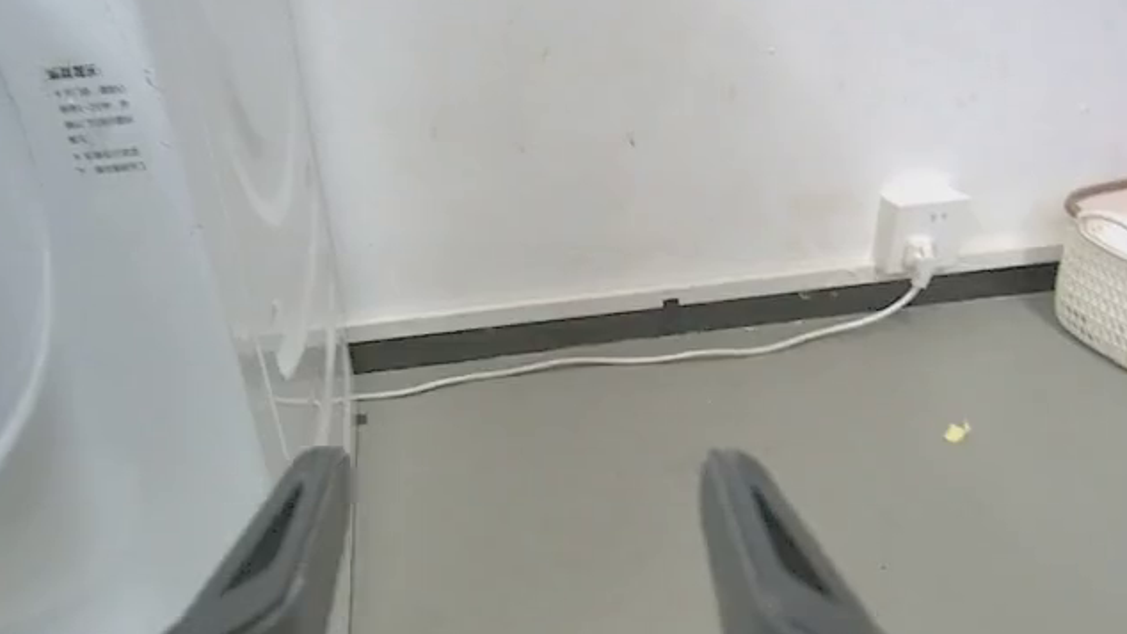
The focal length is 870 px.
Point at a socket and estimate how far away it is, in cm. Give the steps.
Position in the image: (921, 206)
Edges: (877, 227), (971, 227)
Span in pixels = 971 - 877 = 94 px
Actual span ~ 11.9 cm
Depth = focal length * actual span / span in pixels = 870 * 11.9 / 94 = 110.1 cm
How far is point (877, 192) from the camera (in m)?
1.039
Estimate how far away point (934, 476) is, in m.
0.862
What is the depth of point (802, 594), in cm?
8.6
